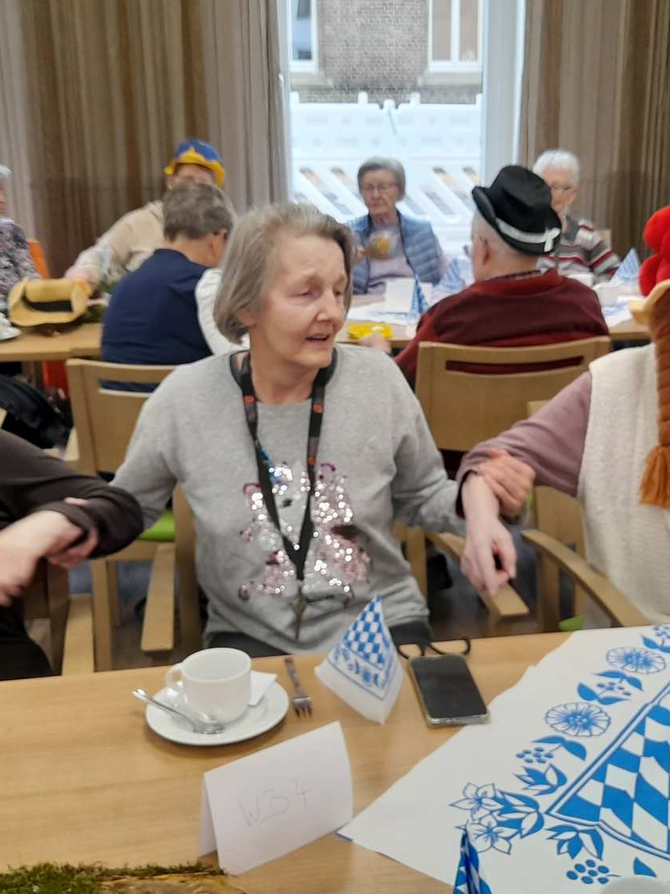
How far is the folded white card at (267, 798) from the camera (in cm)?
100.8
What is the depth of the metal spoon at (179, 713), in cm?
119.4
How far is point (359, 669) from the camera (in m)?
1.241
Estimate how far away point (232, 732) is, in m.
1.209
